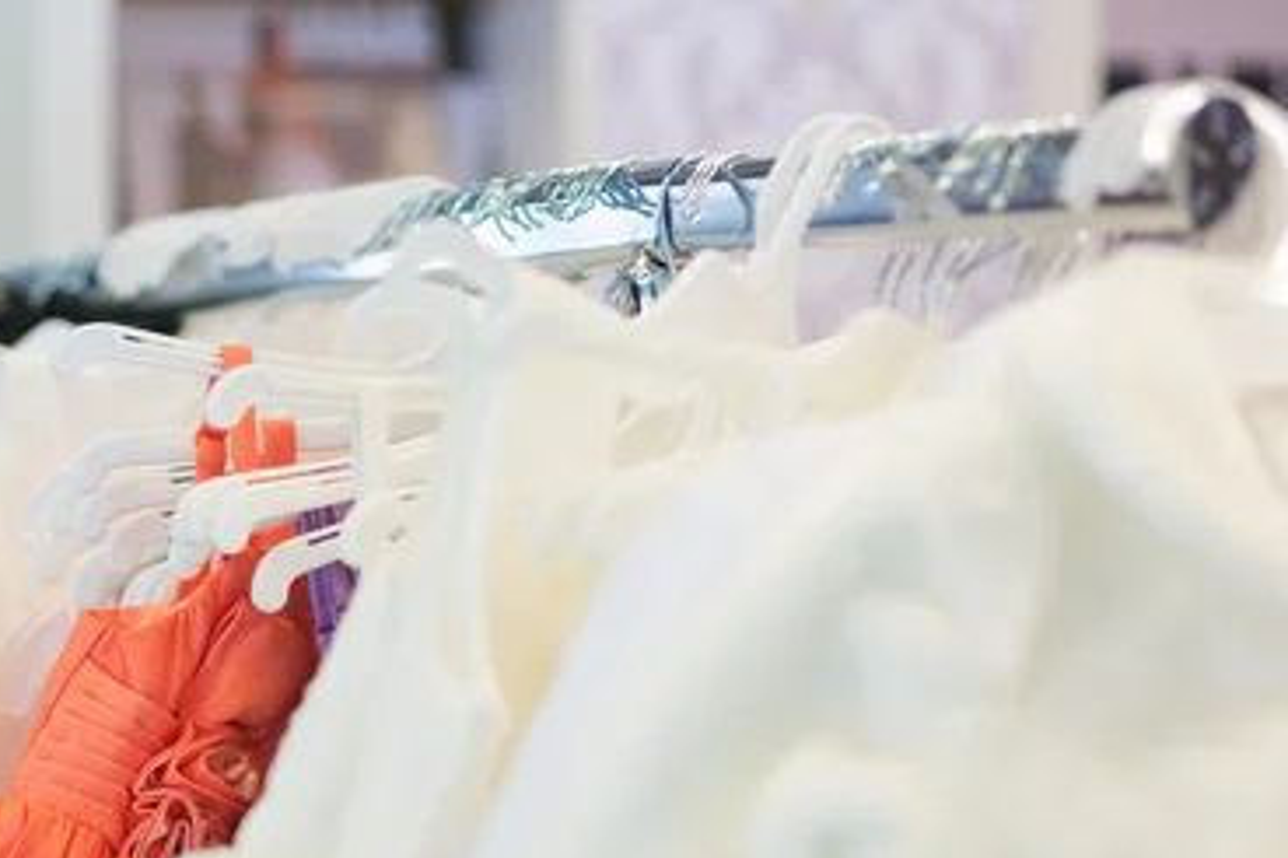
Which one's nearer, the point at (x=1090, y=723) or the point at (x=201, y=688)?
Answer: point at (x=1090, y=723)
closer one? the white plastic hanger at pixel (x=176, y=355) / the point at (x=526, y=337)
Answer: point at (x=526, y=337)
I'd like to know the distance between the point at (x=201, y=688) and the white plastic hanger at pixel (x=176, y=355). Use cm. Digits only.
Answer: 17
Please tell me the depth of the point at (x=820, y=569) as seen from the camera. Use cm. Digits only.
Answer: 127
